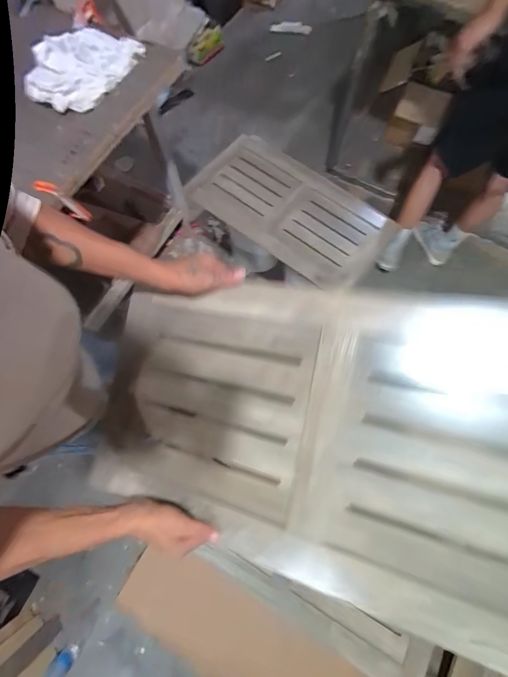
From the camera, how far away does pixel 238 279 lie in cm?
47.1

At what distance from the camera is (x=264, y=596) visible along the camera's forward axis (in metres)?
0.74

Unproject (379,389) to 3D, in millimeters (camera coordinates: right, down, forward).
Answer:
(168, 69, 401)

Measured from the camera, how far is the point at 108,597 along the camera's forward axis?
1134mm

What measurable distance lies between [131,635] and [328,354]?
1.36 m

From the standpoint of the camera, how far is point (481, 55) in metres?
1.29

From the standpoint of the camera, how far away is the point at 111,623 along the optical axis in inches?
43.88

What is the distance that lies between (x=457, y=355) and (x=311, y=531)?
289 millimetres

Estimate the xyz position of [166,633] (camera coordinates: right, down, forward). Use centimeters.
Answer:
(-31.0, 104.2, 105.4)

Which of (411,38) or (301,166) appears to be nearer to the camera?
(301,166)

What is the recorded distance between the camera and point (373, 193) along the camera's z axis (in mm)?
1641

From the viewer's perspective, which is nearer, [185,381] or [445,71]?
[185,381]

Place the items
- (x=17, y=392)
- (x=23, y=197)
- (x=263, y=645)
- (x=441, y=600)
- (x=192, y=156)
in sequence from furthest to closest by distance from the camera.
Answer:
(x=192, y=156) → (x=263, y=645) → (x=17, y=392) → (x=23, y=197) → (x=441, y=600)

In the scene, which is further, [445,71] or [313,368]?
[445,71]

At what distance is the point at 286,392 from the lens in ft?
1.42

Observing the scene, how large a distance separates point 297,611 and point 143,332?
782 millimetres

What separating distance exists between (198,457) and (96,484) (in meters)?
0.20

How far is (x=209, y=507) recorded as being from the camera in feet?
1.47

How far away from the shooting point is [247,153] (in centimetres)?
121.0

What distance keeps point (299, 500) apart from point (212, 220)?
4.969ft

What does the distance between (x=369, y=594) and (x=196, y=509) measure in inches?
9.81

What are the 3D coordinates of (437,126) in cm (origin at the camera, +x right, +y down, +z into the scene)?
(92.1, -106.5, 150.1)

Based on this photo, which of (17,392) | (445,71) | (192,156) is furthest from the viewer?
(192,156)
